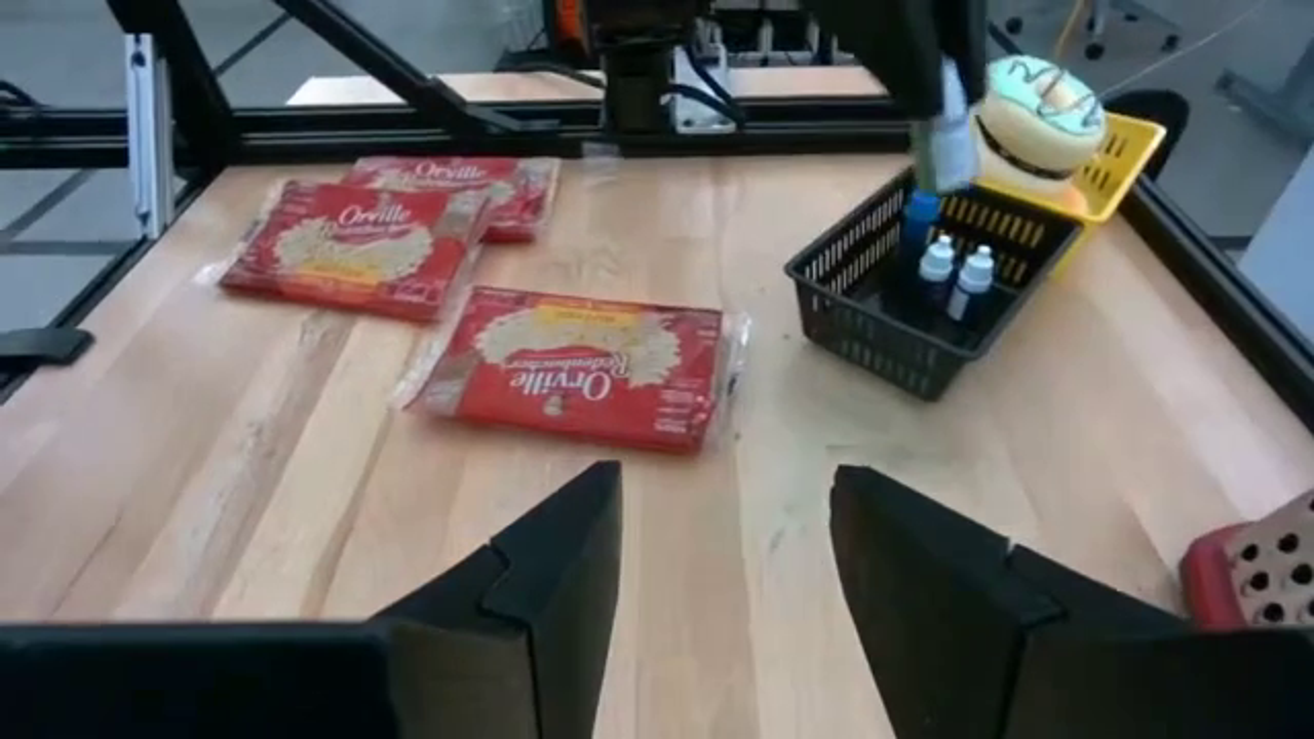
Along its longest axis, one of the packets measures 166 mm.
